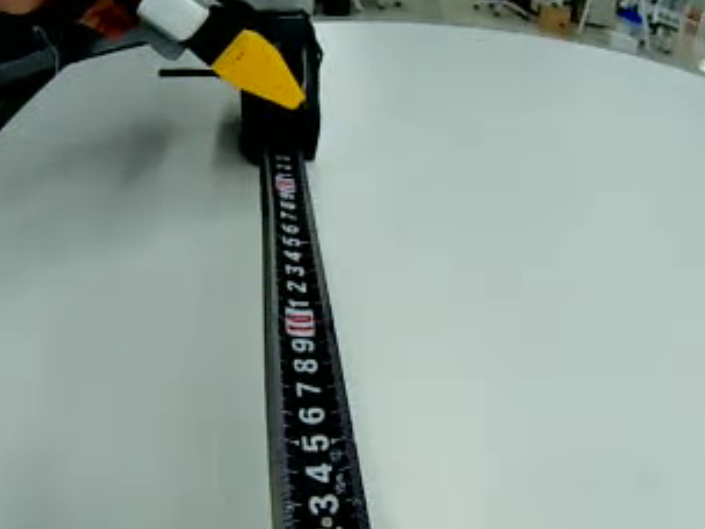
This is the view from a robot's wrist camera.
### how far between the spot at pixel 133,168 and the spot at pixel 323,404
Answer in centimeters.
22.2 cm.

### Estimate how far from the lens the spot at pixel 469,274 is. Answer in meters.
0.214 m.

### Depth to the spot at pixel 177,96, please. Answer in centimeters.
38.9 cm.

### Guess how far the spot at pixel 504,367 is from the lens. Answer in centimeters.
17.5 cm.

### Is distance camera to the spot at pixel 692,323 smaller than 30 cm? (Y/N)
Y.

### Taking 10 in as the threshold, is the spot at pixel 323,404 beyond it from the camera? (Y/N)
N.

